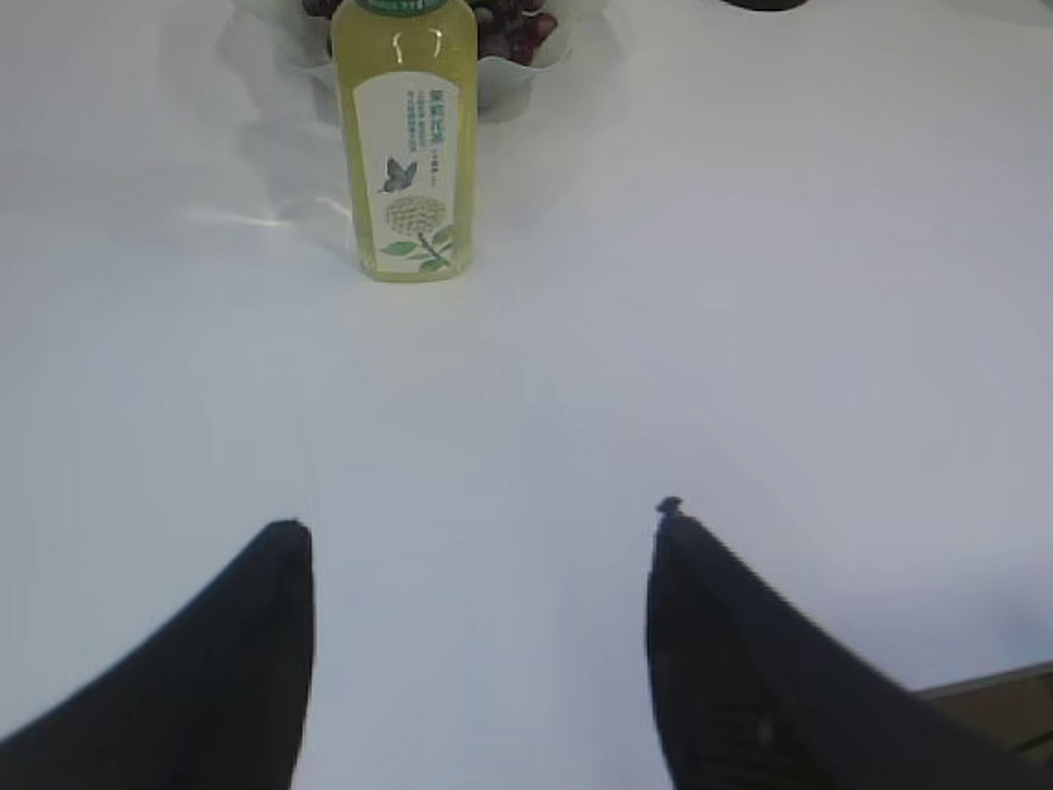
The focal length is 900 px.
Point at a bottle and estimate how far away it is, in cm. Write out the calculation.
Position in the image: (402, 32)
Endpoints: (342, 107), (476, 107)
Size in the image = 476 - 342 = 134 px
Actual size ≈ 5.8 cm
Depth = focal length × actual size / size in the image = 900 × 5.8 / 134 = 39.0 cm
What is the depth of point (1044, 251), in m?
0.488
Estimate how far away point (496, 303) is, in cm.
46.3
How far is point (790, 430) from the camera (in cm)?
41.6
